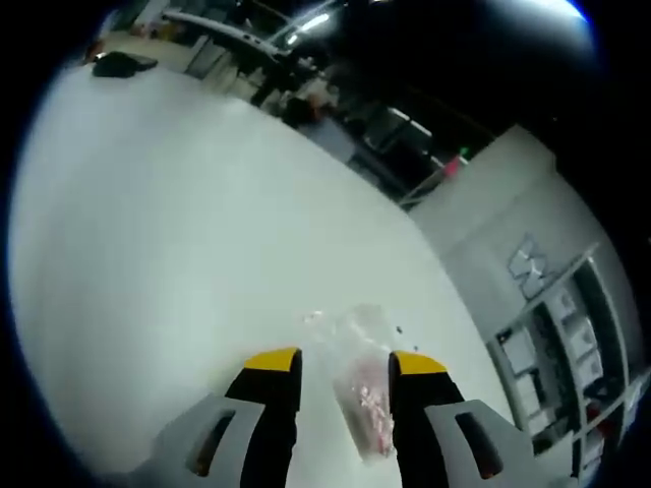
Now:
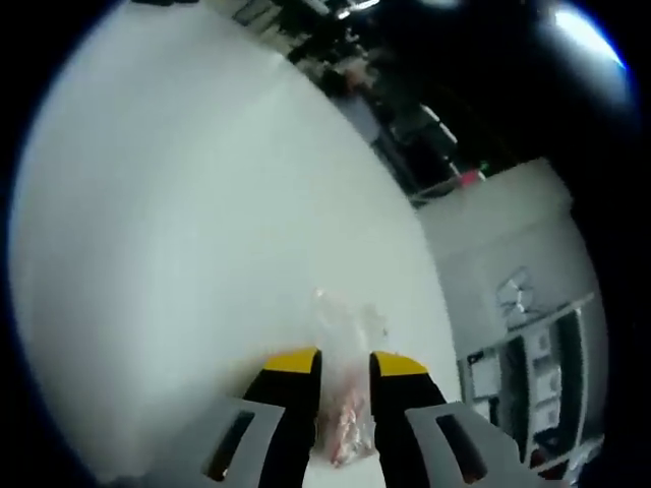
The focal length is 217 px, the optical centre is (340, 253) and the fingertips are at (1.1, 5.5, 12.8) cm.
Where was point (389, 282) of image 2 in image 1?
[393, 285]
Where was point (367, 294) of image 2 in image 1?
[373, 297]
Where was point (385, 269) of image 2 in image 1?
[386, 275]
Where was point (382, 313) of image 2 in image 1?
[392, 312]
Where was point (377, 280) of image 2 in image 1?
[381, 285]
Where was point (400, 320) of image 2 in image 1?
[414, 318]
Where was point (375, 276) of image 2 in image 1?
[379, 282]
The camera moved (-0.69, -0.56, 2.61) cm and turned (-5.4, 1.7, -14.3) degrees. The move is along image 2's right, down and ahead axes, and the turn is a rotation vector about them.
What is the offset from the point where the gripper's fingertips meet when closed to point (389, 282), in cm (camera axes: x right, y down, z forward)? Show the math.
In image 1: (393, 285)
Lens distortion: too large to triangulate
Depth: about 28.0 cm
Right of the camera = (x - centre x) * depth / focal length = (389 - 340) * 28.0 / 217 = 6.3 cm
Down from the camera = (y - centre y) * depth / focal length = (282 - 253) * 28.0 / 217 = 3.7 cm
Offset = (right, down, depth) - fingertips = (6.3, 3.7, 28.0) - (1.1, 5.5, 12.8) = (5.2, -1.8, 15.2) cm
Would the fingertips close on that exact spot? no
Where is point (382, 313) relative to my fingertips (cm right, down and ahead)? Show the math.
In image 1: (392, 312)
Lens distortion: too large to triangulate
Depth: about 23.0 cm
Right of the camera: about 4.7 cm
Down from the camera: about 6.6 cm
Offset = (right, down, depth) - fingertips = (4.7, 6.6, 23.0) - (1.1, 5.5, 12.8) = (3.6, 1.1, 10.2) cm
Would the fingertips close on that exact spot? no
